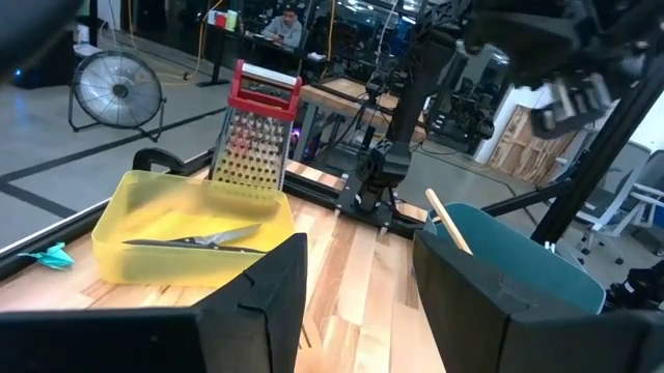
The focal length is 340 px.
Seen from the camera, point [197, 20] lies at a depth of 15.2 feet.
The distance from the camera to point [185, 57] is 15.6 feet.
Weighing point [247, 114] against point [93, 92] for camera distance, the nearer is point [247, 114].
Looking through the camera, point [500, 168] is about 16.0 feet away.
